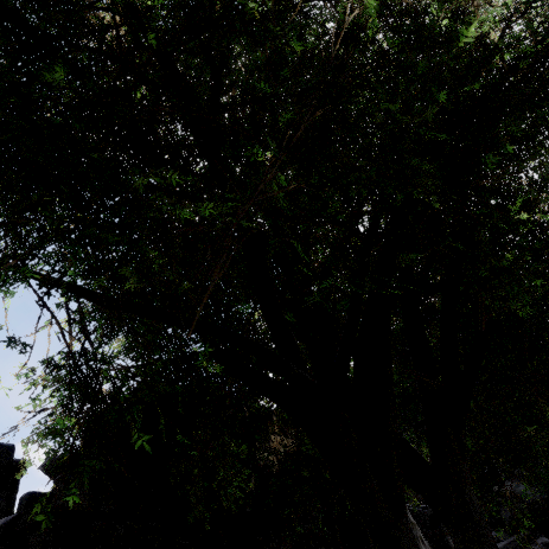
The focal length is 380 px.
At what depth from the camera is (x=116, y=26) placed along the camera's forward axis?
8.08 ft

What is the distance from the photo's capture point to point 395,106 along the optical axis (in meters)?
2.45

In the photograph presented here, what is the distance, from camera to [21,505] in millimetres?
4639

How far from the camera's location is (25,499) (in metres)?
4.66

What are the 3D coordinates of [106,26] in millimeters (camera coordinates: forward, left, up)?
(2293, 1078, 1608)

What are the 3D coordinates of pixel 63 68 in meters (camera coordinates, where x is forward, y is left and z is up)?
(2.25, 1.31, 1.30)

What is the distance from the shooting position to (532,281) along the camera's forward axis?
5.10 m

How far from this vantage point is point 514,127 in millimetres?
3780

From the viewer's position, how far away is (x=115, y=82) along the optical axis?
2.52m

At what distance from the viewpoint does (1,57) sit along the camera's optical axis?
2235 millimetres

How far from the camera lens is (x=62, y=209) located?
100 inches
